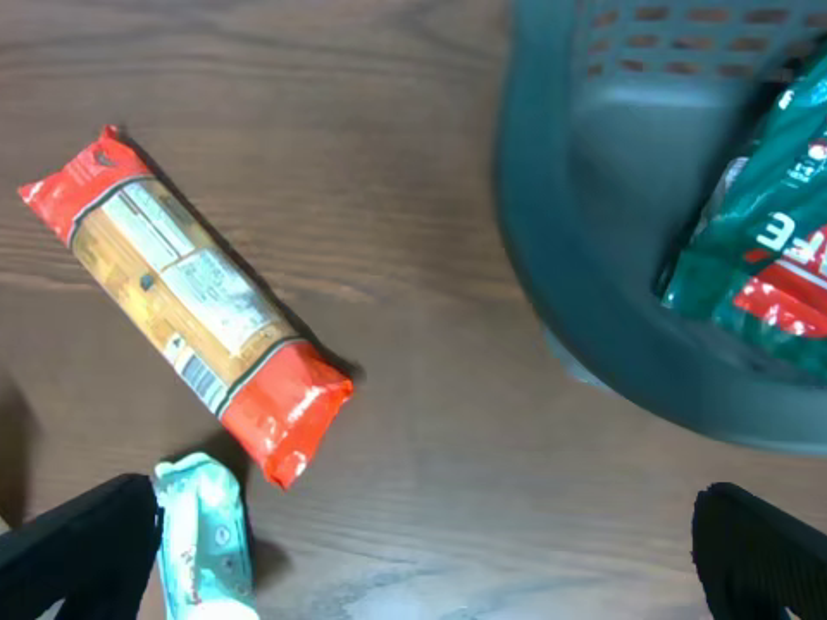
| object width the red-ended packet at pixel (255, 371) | 79 millimetres |
